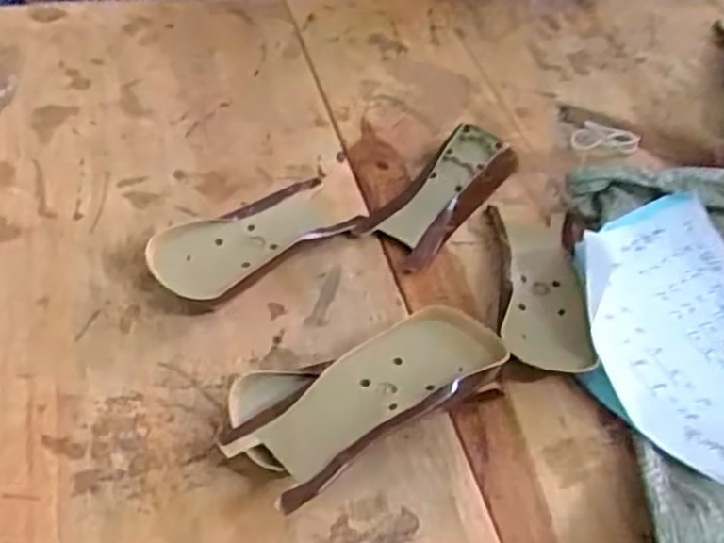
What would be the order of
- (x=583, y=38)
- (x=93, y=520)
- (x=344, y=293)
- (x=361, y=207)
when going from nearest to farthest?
(x=93, y=520) < (x=344, y=293) < (x=361, y=207) < (x=583, y=38)

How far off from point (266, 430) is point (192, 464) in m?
0.04

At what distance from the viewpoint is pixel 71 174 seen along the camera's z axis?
0.41 meters

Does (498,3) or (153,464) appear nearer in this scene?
(153,464)

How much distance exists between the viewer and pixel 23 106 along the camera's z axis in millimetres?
441

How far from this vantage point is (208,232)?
373 millimetres

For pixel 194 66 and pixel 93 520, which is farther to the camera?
pixel 194 66

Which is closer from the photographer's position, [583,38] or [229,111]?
[229,111]

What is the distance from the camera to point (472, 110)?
49.4cm

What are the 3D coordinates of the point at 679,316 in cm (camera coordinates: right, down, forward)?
(16.5, 2.3, 38.1)

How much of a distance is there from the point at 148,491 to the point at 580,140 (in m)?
0.34

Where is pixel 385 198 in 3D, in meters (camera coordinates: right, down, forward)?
(0.013, -0.043, 0.429)

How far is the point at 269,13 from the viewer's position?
1.794 feet

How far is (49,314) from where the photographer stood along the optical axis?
350 mm

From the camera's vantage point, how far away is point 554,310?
37.1cm

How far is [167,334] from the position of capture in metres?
0.35

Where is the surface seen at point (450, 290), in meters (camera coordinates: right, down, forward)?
(0.047, 0.010, 0.388)

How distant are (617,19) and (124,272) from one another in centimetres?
45.8

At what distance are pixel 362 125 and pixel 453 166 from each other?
76 mm

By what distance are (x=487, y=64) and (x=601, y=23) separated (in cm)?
12.8

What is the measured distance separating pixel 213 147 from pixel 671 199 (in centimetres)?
27.2

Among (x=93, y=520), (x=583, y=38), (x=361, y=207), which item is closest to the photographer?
(x=93, y=520)

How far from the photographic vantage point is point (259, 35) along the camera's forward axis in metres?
0.54
